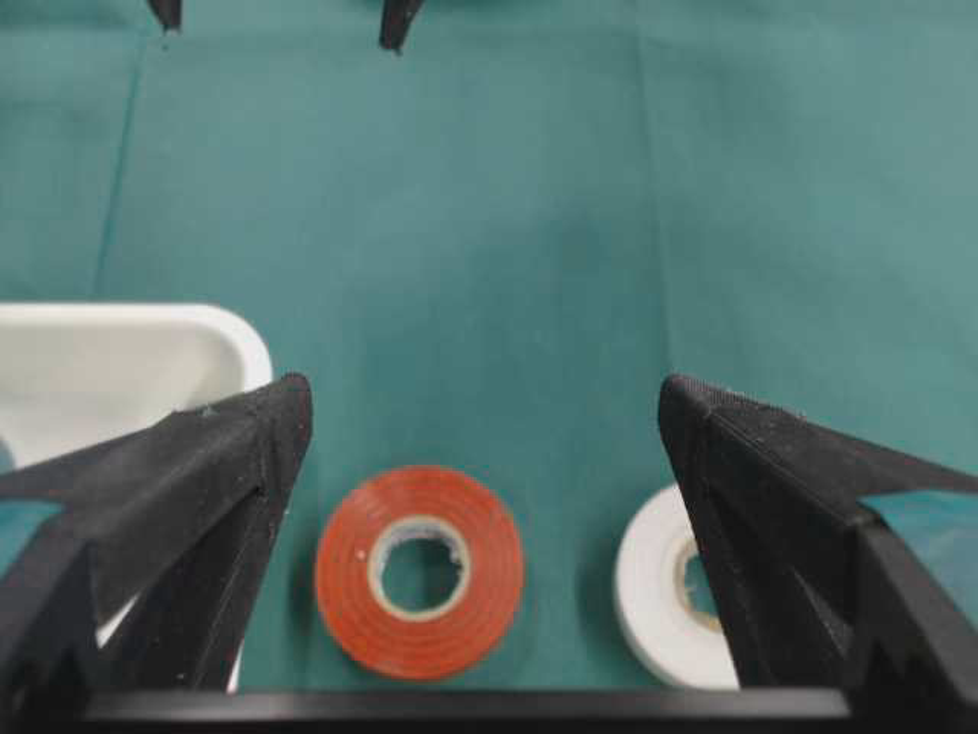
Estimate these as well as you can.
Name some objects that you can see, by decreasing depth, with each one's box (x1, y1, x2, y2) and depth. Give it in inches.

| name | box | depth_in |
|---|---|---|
| white plastic tray | [0, 304, 272, 469] | 15.1 |
| red tape roll | [315, 466, 524, 680] | 14.0 |
| white tape roll | [614, 485, 738, 690] | 13.1 |

